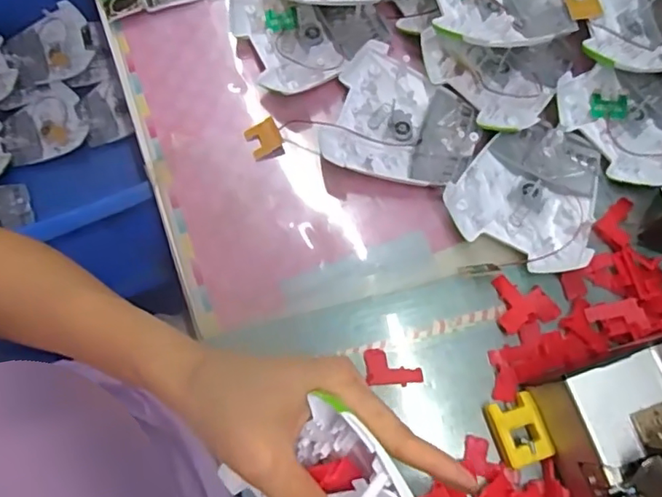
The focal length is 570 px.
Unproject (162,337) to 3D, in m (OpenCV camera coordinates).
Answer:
(-0.083, 0.044, 0.283)

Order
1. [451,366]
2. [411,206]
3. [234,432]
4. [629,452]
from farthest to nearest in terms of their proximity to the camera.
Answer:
[411,206], [451,366], [629,452], [234,432]

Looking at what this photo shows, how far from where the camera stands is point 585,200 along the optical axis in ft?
1.267

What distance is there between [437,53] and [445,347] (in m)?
0.214

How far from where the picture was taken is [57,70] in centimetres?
75.6

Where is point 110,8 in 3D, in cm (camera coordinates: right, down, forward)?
(-17.3, -18.9, 45.6)

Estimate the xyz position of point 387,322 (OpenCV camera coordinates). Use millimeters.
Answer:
(39, 50, 381)

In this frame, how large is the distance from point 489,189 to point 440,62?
0.102 m

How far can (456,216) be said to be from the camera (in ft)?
1.265

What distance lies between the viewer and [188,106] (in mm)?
437

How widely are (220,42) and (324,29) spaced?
0.081 meters

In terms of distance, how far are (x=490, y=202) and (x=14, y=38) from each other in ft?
2.244

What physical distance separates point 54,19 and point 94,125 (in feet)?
0.482

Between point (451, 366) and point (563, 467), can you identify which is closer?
point (563, 467)

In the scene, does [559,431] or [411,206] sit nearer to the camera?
[559,431]

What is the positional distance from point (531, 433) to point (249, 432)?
19.3 cm

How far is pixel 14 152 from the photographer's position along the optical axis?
756 millimetres

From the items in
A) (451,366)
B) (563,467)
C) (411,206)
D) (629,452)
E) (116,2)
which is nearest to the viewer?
(629,452)

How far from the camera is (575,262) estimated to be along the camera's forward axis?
0.363m

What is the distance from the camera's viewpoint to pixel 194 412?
248 mm

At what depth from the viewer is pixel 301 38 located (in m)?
0.435

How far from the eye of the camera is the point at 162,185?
0.414 m

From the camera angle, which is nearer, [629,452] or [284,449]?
[284,449]
